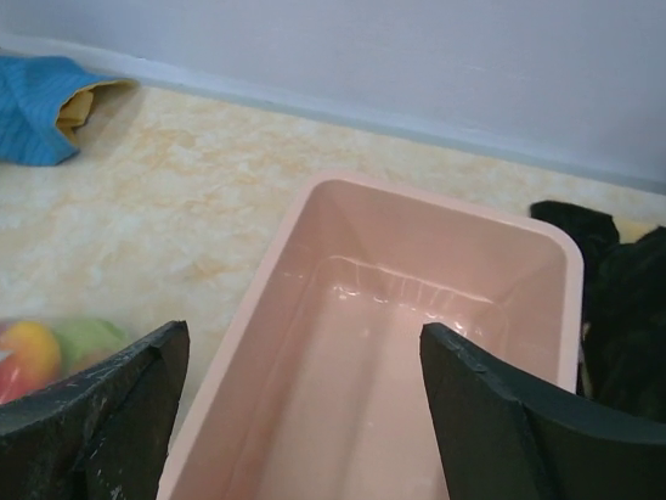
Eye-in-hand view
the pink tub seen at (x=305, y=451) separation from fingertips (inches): 11.4
